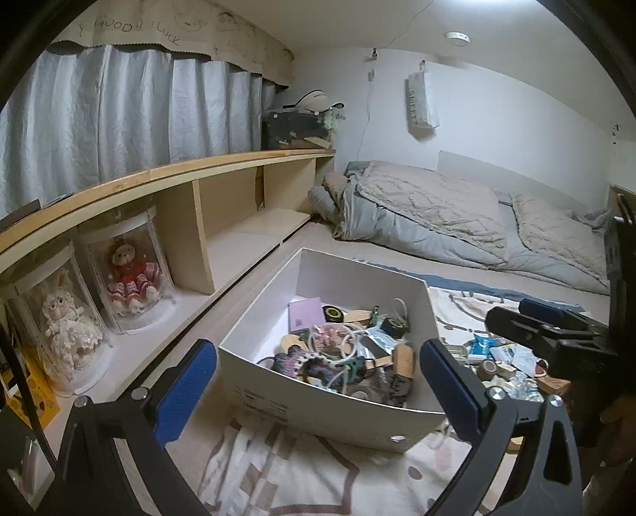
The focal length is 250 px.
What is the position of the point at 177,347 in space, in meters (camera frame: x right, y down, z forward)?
(-0.259, 0.141, 0.393)

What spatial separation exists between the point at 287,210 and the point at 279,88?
76.1 centimetres

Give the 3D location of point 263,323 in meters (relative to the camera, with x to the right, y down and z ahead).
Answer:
(-0.082, 0.080, 0.372)

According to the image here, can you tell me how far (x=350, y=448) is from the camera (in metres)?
0.251

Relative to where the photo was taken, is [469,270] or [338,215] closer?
[469,270]

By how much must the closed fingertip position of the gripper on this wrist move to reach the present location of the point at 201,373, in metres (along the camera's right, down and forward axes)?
(-0.049, 0.009, -0.039)

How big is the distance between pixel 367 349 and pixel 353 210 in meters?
0.579

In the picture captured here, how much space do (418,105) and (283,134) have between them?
2.207 feet

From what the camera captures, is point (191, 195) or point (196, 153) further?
point (196, 153)

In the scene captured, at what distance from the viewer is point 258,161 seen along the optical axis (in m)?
0.550

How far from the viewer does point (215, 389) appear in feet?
1.044

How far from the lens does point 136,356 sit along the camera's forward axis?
0.321 m

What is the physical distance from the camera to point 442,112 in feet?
3.036

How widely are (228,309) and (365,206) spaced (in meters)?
0.588

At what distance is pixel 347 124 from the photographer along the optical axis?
44.08 inches

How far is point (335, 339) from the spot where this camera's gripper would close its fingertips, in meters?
0.278

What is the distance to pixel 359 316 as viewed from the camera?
0.472 meters

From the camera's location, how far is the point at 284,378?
21.8cm

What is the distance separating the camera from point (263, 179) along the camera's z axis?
1040 mm

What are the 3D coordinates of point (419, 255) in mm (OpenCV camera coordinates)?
(379, -64, 835)

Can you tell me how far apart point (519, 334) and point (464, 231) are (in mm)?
854

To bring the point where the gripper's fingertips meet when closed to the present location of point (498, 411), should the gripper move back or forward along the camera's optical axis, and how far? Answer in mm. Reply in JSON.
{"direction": "back", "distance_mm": 79}

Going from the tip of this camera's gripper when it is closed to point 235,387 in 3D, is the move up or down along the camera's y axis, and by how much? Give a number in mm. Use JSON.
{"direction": "down", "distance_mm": 103}

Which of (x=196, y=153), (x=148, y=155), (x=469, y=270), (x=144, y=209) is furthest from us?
(x=469, y=270)

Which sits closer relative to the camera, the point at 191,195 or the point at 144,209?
the point at 144,209

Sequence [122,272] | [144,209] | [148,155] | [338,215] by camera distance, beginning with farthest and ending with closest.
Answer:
1. [338,215]
2. [148,155]
3. [122,272]
4. [144,209]

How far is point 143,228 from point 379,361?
17.94 inches
